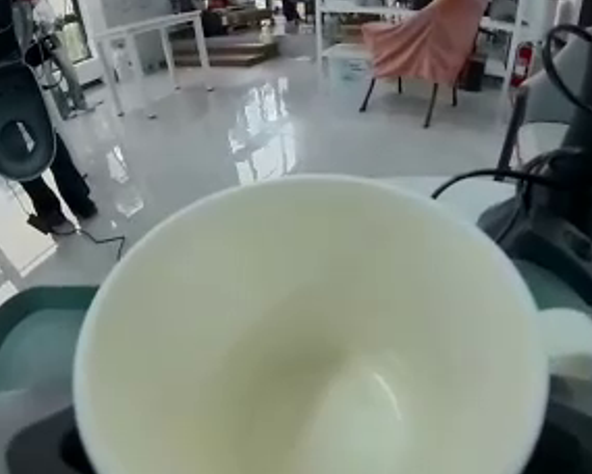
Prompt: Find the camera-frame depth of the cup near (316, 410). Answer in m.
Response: 0.092

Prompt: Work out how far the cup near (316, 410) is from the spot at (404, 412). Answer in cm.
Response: 2.6

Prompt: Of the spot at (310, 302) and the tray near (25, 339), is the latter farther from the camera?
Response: Yes.

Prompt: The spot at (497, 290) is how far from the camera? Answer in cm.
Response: 7.0

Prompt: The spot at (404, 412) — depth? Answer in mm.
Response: 83

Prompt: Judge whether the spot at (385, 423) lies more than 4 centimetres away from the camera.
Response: Yes.

